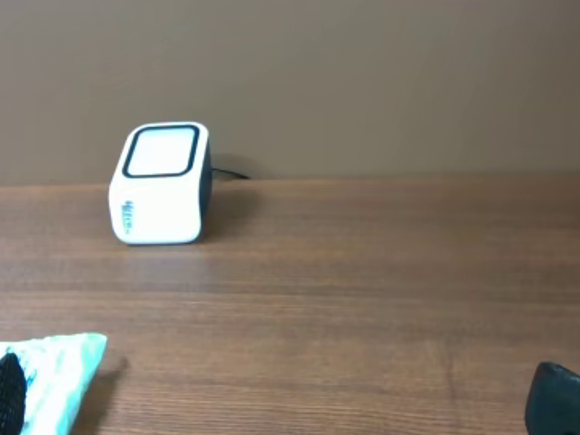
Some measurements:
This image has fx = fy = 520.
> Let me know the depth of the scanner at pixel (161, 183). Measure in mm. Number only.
496
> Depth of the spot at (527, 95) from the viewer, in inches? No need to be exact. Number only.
22
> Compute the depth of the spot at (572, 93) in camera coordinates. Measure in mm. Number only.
565
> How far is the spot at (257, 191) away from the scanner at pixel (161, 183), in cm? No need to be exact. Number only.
14
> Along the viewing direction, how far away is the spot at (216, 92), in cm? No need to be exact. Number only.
60
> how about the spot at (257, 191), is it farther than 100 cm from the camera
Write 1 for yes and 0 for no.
0
